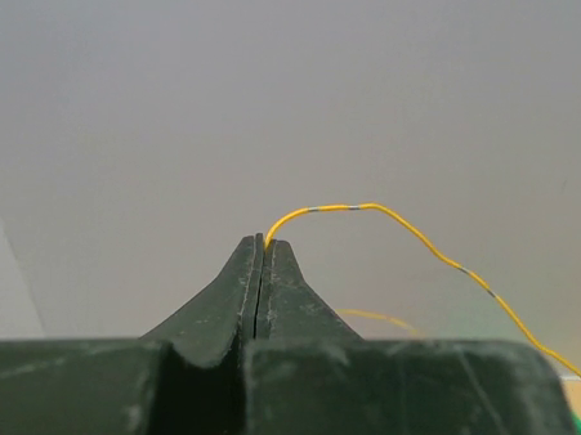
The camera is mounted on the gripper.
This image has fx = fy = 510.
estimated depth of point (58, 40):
46.9 cm.
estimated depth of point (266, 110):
51.8 cm.
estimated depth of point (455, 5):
46.1 cm.
